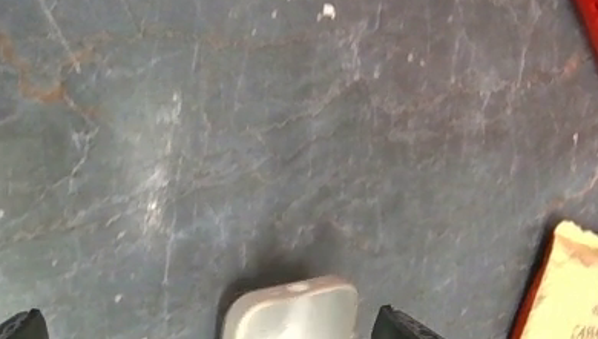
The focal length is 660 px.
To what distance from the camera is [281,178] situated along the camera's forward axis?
31.1 centimetres

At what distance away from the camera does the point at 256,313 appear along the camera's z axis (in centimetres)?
31.1

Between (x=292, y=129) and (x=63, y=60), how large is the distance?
11.4 centimetres

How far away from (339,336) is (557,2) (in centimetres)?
24.5

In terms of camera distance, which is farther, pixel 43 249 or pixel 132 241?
pixel 132 241

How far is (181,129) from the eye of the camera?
267mm

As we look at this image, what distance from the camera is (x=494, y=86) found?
1.356ft

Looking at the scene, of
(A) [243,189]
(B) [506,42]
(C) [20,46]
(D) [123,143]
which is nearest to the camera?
(C) [20,46]

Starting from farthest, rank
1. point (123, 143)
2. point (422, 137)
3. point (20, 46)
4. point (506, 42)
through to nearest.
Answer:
point (506, 42) → point (422, 137) → point (123, 143) → point (20, 46)

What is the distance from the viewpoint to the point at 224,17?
0.887ft

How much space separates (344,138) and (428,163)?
0.07 m

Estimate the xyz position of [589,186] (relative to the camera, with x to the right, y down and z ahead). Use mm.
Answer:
(219, 15, 535)

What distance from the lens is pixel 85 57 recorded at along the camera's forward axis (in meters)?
0.23

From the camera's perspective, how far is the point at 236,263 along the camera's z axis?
0.30 metres

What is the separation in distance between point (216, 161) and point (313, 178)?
0.06 m

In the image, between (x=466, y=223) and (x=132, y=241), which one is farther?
(x=466, y=223)

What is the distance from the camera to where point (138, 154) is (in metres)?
0.26

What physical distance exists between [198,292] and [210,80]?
0.306 ft

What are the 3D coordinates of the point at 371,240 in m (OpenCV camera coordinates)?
(0.039, 0.039, 0.368)

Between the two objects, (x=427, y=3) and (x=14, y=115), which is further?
(x=427, y=3)

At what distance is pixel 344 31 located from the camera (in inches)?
12.49

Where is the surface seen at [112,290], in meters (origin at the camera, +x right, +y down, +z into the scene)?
(-0.076, 0.049, 0.260)

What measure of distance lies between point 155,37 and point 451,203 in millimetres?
228
